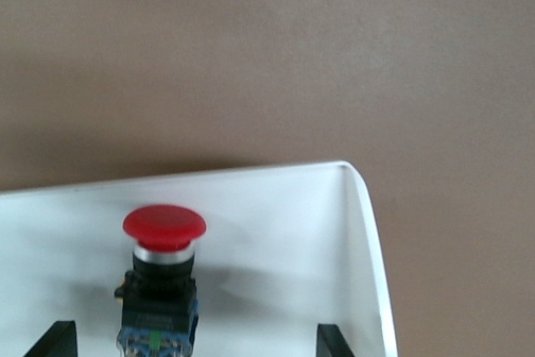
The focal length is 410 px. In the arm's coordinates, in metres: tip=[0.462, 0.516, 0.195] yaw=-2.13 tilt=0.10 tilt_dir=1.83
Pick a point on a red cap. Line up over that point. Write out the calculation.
Red cap: pixel (162, 227)
Where the gripper would land: (215, 270)
Offset right in the picture: about -0.022 m
Offset up in the picture: about 0.032 m
Picture right, in the arm's axes = (cos(yaw), sin(yaw)) = (cos(-2.13), sin(-2.13)) = (-0.531, -0.848)
Picture up, in the arm's axes = (-sin(yaw), cos(yaw)) = (0.848, -0.531)
Move = offset right * picture right + offset up * picture up = -0.022 * (-0.531, -0.848) + 0.032 * (0.848, -0.531) = (0.039, 0.002) m
New position = tip + move = (0.462, 0.516) + (0.039, 0.002) = (0.501, 0.518) m
Distance to move = sqrt(0.039^2 + 0.002^2) = 0.039 m
Lined up before moving (within 0.02 m)? 0.039 >= 0.02, so no
